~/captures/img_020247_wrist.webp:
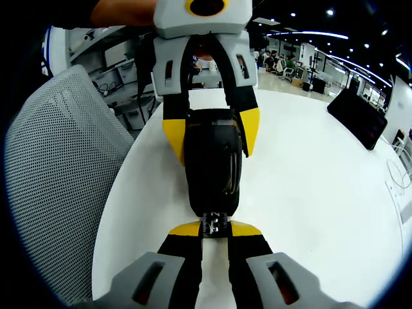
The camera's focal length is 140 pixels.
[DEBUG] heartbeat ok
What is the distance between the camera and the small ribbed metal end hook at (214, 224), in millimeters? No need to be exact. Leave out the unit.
114
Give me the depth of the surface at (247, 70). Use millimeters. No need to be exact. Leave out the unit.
105
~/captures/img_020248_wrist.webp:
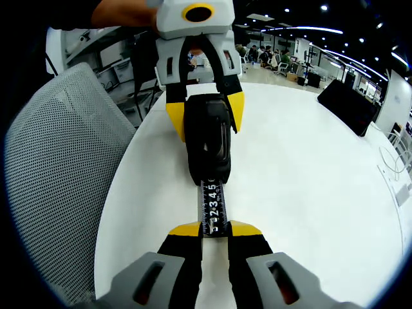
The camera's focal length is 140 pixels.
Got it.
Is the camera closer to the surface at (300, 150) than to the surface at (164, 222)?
No
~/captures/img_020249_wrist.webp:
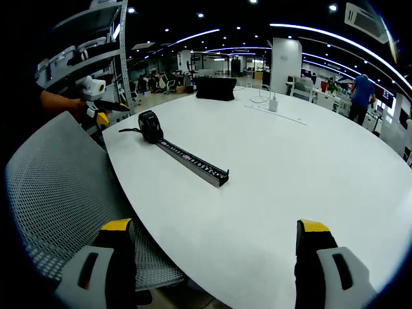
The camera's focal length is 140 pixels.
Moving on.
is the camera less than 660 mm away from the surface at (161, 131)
Yes
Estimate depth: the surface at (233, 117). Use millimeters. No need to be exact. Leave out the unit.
481
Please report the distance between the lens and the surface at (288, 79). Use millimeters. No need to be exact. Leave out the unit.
4071
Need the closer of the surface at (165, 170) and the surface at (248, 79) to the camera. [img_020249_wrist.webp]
surface at (165, 170)
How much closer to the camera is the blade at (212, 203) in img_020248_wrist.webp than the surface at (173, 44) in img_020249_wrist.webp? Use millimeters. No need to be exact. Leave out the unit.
4533
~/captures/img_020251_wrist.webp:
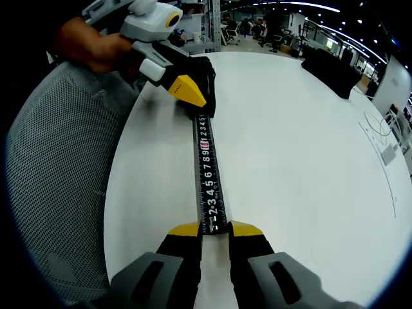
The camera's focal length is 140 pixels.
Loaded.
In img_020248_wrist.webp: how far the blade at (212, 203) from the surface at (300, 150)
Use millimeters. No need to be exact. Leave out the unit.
168
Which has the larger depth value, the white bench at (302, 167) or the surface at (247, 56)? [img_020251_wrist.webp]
surface at (247, 56)
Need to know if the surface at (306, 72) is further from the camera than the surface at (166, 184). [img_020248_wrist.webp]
Yes
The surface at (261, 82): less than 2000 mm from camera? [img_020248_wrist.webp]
No
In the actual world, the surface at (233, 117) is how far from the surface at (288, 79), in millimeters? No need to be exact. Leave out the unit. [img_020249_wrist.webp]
5495
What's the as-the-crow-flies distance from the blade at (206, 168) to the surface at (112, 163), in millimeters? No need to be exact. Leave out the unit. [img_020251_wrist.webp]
149
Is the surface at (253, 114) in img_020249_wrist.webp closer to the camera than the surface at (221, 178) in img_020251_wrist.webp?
No
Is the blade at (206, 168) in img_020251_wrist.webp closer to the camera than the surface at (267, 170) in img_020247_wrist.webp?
Yes
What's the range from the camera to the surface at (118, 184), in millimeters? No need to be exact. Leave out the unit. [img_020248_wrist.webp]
159
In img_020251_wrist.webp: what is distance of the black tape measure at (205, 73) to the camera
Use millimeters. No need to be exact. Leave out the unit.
158
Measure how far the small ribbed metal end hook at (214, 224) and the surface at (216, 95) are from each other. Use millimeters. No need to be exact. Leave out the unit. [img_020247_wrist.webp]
355
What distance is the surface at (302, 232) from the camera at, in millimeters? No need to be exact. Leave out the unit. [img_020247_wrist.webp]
107
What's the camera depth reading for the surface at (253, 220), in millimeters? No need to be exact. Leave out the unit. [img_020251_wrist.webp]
125
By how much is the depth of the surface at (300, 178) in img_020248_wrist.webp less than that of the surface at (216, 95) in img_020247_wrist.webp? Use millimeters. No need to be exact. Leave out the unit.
217
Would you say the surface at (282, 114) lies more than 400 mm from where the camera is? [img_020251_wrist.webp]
No
